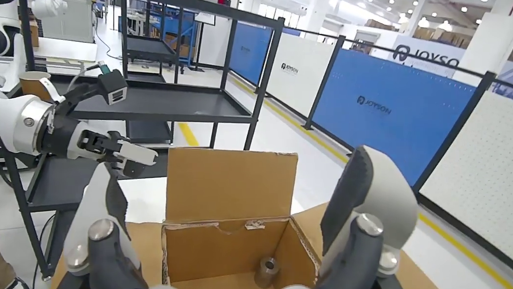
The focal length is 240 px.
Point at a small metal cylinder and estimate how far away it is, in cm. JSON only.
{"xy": [268, 269], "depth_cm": 45.0}
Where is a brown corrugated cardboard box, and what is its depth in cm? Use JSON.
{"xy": [228, 202], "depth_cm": 40.0}
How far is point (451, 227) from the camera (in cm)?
181.7
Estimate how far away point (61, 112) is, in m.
0.320
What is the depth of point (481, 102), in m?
1.640
